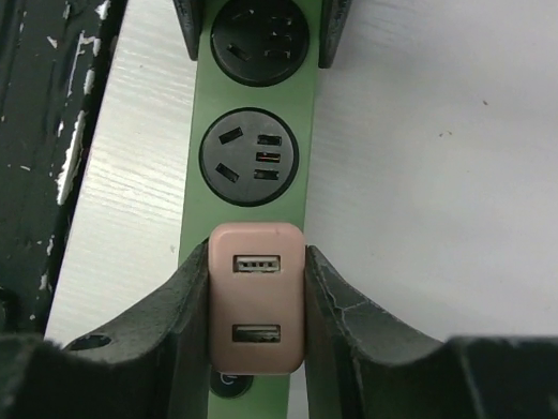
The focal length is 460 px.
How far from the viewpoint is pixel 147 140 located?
22.0 centimetres

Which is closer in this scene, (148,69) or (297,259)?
(297,259)

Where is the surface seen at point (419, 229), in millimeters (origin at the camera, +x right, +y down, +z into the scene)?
(67, 10, 224)

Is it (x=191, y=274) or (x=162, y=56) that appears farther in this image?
(x=162, y=56)

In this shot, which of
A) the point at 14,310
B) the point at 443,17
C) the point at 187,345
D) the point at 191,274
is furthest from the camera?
the point at 14,310

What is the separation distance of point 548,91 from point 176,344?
0.693 ft

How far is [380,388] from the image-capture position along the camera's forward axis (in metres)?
0.047

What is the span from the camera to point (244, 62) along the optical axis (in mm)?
170

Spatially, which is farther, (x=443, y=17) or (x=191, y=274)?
(x=443, y=17)

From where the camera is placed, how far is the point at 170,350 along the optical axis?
70 millimetres

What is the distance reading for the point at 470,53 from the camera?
8.32 inches

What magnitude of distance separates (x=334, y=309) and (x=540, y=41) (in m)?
0.185

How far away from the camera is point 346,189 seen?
8.72 inches

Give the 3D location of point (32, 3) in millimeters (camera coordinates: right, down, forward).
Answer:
(-116, -97, 210)

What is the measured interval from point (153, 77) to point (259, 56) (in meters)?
0.070

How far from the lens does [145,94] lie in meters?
0.217

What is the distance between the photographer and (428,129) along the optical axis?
217mm

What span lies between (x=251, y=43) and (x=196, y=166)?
1.97 inches

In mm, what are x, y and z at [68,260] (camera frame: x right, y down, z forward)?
(-107, 26, 230)

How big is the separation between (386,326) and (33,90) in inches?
8.13

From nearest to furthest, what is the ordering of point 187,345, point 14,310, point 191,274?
point 187,345 < point 191,274 < point 14,310

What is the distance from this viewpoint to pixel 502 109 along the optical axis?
0.215 m

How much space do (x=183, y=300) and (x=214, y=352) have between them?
32 millimetres
